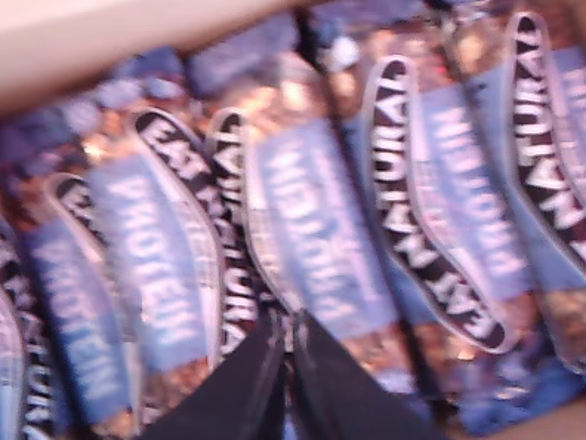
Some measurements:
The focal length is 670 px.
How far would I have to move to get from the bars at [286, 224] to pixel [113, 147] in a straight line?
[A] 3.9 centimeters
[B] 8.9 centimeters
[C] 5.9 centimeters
[C]

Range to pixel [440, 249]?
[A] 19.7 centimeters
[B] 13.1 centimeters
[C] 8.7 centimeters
[A]

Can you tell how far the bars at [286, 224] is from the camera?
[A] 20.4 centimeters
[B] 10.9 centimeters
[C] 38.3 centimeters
[A]

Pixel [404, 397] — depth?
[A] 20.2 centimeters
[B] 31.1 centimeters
[A]

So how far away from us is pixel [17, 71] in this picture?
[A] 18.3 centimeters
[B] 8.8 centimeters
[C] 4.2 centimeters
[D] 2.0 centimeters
[A]

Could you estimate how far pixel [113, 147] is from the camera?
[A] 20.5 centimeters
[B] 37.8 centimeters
[A]

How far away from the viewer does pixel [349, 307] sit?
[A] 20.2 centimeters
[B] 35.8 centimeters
[A]

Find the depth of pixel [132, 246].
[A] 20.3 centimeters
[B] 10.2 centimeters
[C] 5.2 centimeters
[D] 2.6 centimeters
[A]

